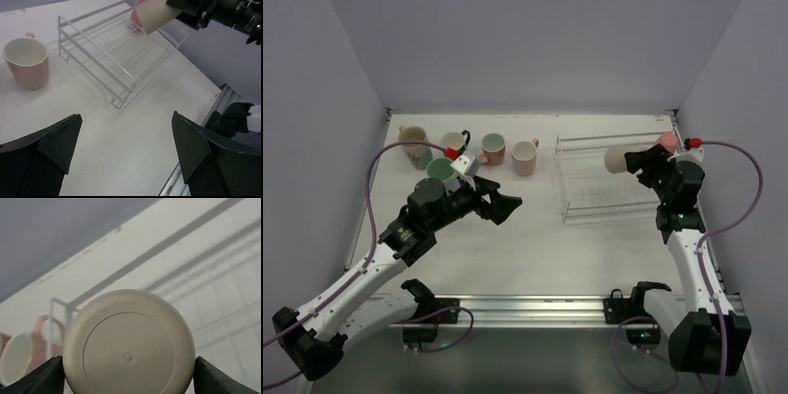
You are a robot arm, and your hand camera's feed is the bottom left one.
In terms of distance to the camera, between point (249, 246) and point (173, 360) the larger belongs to point (249, 246).
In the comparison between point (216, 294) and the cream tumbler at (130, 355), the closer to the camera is the cream tumbler at (130, 355).
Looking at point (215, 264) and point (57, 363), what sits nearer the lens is point (57, 363).
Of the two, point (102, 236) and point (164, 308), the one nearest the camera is point (164, 308).
